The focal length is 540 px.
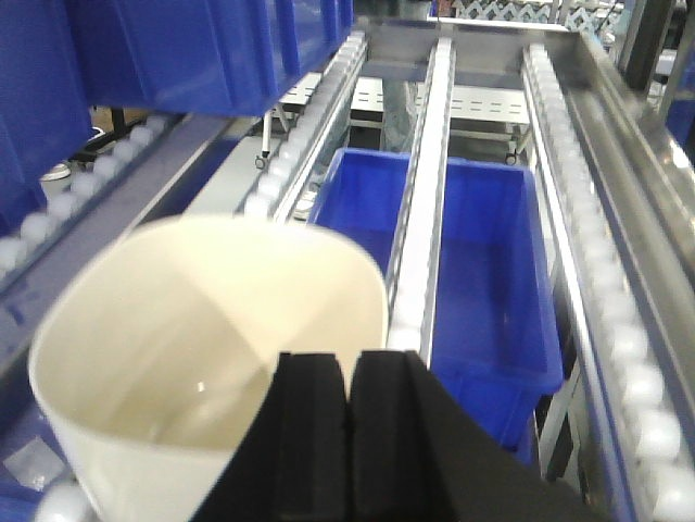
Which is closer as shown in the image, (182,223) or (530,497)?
(530,497)

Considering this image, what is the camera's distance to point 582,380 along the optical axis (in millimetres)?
373

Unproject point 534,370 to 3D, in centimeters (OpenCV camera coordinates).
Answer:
(23.6, 16.2, 67.8)

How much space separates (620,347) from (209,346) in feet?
0.898

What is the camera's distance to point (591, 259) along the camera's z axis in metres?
0.450

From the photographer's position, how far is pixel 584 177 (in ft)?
1.763

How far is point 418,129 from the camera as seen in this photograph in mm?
625

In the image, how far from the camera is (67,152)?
506mm

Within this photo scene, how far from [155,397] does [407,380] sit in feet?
0.767

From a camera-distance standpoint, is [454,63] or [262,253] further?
[454,63]

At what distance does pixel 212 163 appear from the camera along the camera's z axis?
1.760 feet

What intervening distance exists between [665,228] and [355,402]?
1.687 ft

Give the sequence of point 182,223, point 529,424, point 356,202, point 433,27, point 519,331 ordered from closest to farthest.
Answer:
point 182,223 < point 529,424 < point 519,331 < point 433,27 < point 356,202

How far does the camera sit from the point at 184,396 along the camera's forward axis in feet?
1.000

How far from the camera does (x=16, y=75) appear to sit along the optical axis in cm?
43.5

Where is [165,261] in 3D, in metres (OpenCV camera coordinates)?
(-0.090, 0.010, 0.268)

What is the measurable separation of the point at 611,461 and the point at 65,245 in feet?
1.245

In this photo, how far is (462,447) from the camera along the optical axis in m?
0.077

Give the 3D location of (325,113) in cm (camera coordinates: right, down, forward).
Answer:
(-2.7, -16.1, 67.9)

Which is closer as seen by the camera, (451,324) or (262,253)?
(262,253)

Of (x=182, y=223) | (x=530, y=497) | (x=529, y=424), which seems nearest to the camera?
(x=530, y=497)

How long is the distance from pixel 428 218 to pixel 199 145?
0.233m

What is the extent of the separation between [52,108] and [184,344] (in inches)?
12.15
